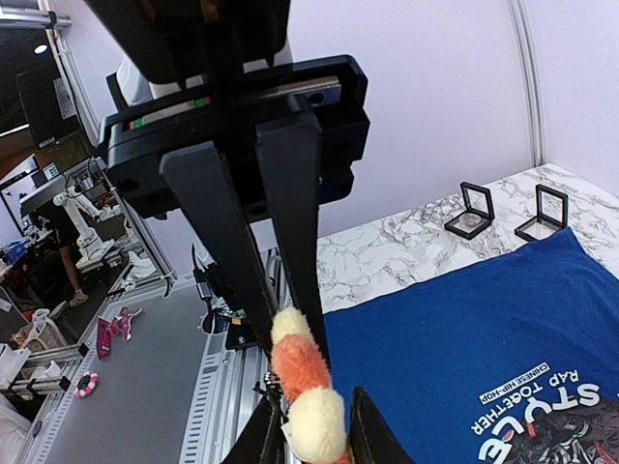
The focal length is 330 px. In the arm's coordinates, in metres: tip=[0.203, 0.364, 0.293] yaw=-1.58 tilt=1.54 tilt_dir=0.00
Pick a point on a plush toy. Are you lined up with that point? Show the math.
Plush toy: pixel (314, 429)
Spot straight below the gripper: (314, 400)
Offset right in the image ~ 0.008 m
Offset up in the image ~ -0.025 m
Image right, in the arm's axes = (cos(yaw), sin(yaw)) = (cos(-1.58), sin(-1.58)) = (-0.009, -1.000)
Image up, in the arm's axes = (-sin(yaw), cos(yaw)) = (1.000, -0.009)
Move = offset right * image right + offset up * image up = 0.008 * (-0.009, -1.000) + (-0.025) * (1.000, -0.009) = (-0.025, -0.008) m
Target = tip + move = (0.203, 0.364) + (-0.025, -0.008) = (0.178, 0.356) m
Length of the move = sqrt((-0.025)**2 + (-0.008)**2) = 0.026 m
Lined up (within 0.02 m)? 0.026 >= 0.02, so no
